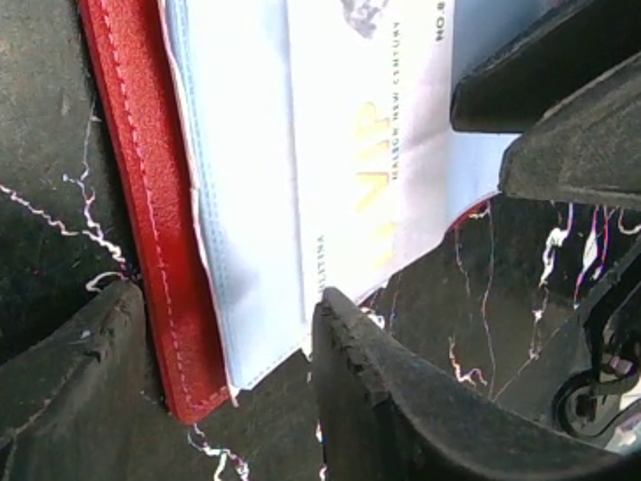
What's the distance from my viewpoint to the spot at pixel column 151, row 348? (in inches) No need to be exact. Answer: I'd estimate 6 inches.
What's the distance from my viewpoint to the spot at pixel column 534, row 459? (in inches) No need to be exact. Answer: I'd estimate 3 inches.
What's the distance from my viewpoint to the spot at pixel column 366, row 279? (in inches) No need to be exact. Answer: I'd estimate 8 inches.
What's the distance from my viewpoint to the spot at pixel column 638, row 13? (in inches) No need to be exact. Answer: I'd estimate 8 inches.
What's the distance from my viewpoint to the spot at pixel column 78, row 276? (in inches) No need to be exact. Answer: I'd estimate 5 inches.
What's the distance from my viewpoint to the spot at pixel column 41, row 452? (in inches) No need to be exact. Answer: I'd estimate 3 inches.
